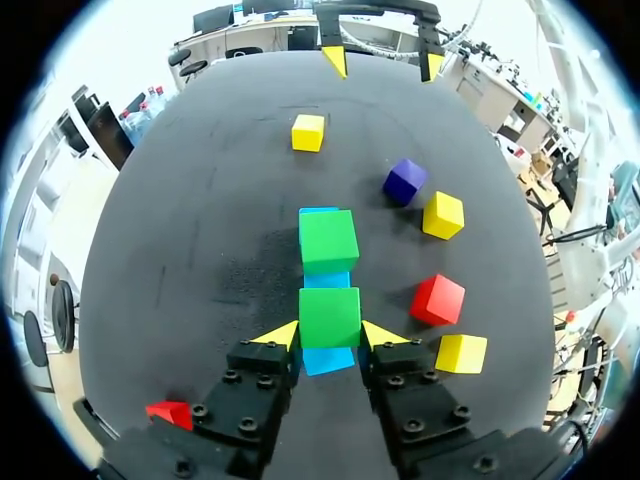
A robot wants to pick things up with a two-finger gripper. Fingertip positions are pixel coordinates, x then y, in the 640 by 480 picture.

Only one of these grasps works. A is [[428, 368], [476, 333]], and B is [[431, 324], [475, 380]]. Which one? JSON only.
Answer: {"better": "A", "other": "blocked"}

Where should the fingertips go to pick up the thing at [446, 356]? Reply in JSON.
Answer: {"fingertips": [[450, 322], [459, 380]]}

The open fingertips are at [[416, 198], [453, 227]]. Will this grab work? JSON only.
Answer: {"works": false, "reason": "finger_hits_object"}

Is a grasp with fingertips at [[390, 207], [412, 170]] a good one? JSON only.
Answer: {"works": true}

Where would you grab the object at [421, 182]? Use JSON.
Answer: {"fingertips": [[378, 178], [416, 209]]}

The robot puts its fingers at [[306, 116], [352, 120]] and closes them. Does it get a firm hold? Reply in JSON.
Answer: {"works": false, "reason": "misses"}

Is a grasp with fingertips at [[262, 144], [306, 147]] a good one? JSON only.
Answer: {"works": false, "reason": "finger_hits_object"}

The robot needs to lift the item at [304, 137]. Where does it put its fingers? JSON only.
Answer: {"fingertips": [[287, 136], [332, 141]]}

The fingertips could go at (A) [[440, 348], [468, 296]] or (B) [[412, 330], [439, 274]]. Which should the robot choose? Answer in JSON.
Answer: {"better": "B", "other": "slips"}

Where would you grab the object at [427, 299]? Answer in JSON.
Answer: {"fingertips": [[415, 346], [450, 270]]}

